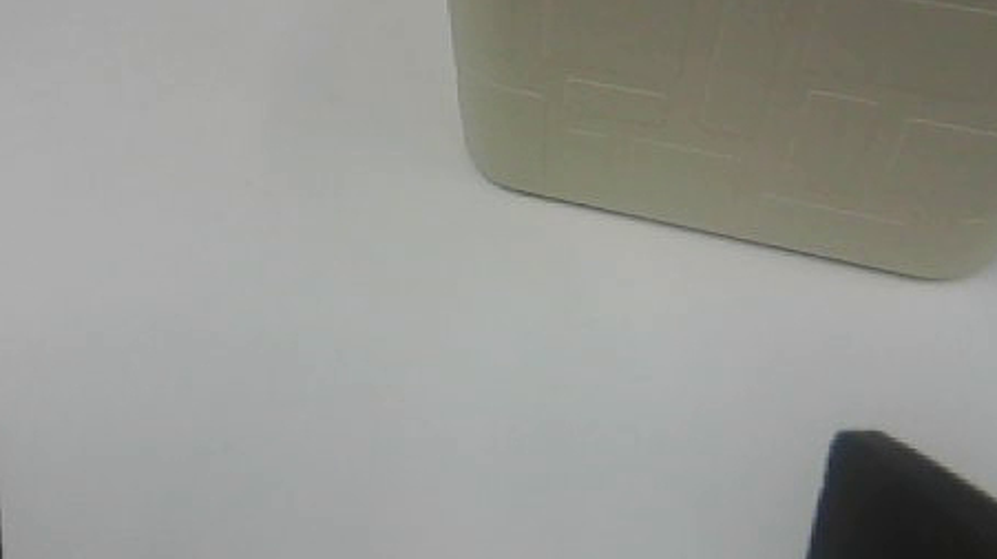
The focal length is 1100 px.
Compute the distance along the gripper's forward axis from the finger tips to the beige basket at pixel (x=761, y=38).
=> Approximately 246 mm.
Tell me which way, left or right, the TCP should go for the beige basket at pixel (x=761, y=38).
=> For the beige basket at pixel (x=761, y=38), it's right.
